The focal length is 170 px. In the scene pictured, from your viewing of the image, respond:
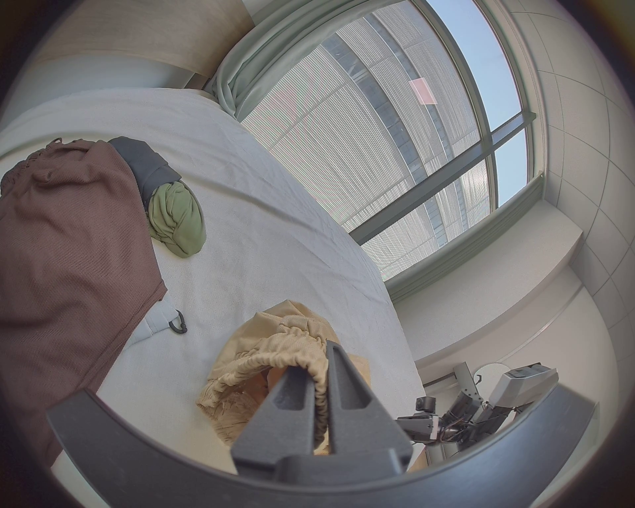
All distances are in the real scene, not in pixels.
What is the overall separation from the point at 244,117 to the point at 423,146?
134.3 centimetres

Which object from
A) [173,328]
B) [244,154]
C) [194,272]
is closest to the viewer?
[173,328]

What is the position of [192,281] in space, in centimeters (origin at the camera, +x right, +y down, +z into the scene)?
(-18.5, 4.1, 22.0)

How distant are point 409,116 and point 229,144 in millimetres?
1248

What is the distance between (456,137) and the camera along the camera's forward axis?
1.040 m

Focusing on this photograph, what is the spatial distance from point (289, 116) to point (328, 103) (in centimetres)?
26.8

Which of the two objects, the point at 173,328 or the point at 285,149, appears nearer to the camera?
the point at 173,328

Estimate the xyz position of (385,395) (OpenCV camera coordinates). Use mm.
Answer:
(226, 462, 437)

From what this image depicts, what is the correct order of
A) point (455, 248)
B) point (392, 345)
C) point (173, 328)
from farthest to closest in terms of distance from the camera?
point (455, 248)
point (392, 345)
point (173, 328)

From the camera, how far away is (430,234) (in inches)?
63.00

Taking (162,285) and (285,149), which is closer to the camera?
(162,285)

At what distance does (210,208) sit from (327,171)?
1062 millimetres

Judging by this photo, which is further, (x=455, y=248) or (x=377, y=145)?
(x=455, y=248)

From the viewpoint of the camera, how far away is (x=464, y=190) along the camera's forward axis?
129.3 cm

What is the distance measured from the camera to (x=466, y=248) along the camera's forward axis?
1.580 meters

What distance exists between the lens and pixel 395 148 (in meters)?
1.118

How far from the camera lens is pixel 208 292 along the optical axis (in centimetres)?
23.4

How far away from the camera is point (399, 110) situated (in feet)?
3.033

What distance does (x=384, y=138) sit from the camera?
1.060 m

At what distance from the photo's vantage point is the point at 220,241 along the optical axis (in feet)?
0.997

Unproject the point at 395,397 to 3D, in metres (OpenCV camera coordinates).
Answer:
(0.286, 0.519, 0.474)

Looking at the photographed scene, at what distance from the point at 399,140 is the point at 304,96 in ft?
2.472

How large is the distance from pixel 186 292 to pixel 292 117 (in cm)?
117.7
